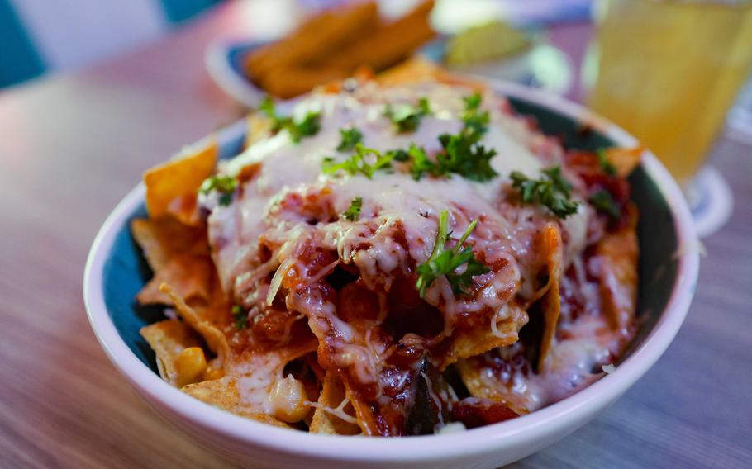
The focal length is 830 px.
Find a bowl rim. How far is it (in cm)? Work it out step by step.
Pixel: (426, 442)
Opposite edges: (129, 381), (691, 298)
Apparent size = √((691 - 129)² + (381 - 298)²) = 568 px
Physical size ≈ 14.0 cm
Distance = focal length × physical size / apparent size = 830 × 14.0 / 568 = 20.5 cm
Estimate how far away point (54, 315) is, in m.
0.299
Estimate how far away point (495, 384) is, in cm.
23.2
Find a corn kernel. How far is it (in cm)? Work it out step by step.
Pixel: (289, 400)
Opposite edges: (285, 378), (293, 422)
Apparent size = √((293 - 285)² + (422 - 378)²) = 45 px
Physical size ≈ 1.2 cm
Distance = focal length × physical size / apparent size = 830 × 1.2 / 45 = 22.1 cm
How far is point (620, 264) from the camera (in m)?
0.268
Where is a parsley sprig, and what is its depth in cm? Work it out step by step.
Pixel: (449, 261)
Opposite edges: (421, 297), (473, 220)
Apparent size = √((473 - 421)² + (297 - 220)²) = 93 px
Physical size ≈ 2.4 cm
Distance = focal length × physical size / apparent size = 830 × 2.4 / 93 = 21.4 cm
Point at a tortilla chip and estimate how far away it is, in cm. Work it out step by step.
Pixel: (551, 289)
Opposite edges: (540, 371), (554, 225)
Apparent size = √((554 - 540)² + (371 - 225)²) = 147 px
Physical size ≈ 4.1 cm
Distance = focal length × physical size / apparent size = 830 × 4.1 / 147 = 23.1 cm
